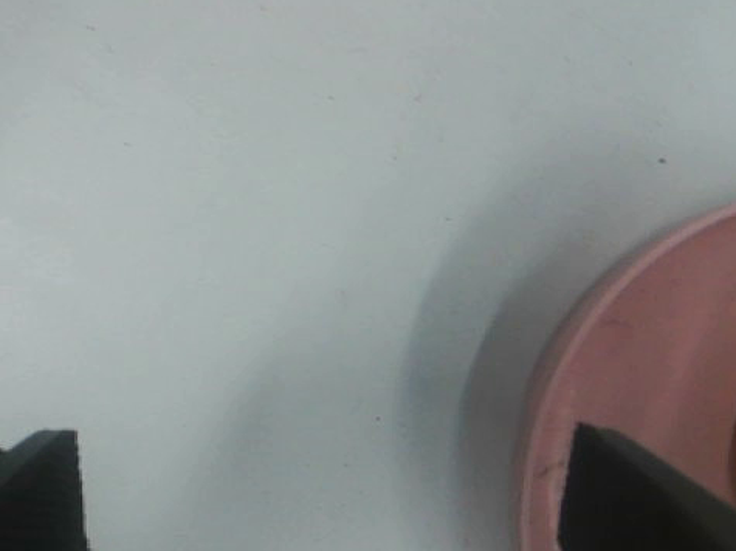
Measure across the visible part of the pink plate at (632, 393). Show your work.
Actual span ≈ 7.7 cm
Edge pixels: (537, 373), (730, 457)
Span in pixels = √((730 - 537)² + (457 - 373)²) = 210 px
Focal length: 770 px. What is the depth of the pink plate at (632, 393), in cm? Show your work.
Depth = focal length · actual span / span in pixels = 770 · 7.7 / 210 = 28.2 cm
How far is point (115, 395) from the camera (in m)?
0.249
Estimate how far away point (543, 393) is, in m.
0.263
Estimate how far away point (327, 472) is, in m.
0.259
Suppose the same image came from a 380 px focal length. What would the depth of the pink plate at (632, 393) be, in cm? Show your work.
Depth = focal length · actual span / span in pixels = 380 · 7.7 / 210 = 13.9 cm
